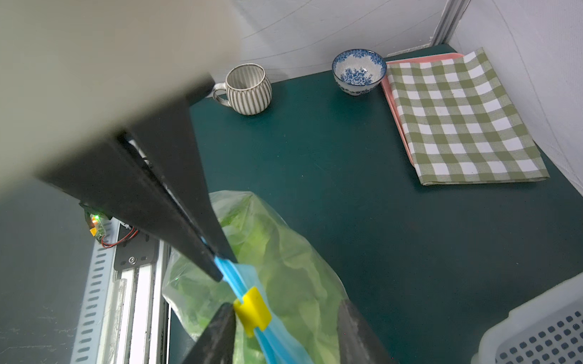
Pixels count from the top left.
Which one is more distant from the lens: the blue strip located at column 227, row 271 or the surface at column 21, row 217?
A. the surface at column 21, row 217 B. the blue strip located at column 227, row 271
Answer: A
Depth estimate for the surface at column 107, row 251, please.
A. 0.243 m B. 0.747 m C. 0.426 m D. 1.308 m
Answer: C
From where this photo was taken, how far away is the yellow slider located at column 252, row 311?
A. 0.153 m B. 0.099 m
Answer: B
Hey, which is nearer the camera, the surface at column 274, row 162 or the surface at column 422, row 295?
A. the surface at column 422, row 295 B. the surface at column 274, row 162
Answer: A
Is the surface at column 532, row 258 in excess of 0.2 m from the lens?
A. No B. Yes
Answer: B
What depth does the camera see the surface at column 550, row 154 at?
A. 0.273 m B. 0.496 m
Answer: B
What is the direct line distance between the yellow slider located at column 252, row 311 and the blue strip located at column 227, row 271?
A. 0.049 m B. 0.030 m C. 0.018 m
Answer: C
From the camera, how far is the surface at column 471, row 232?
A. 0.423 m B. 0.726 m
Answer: A
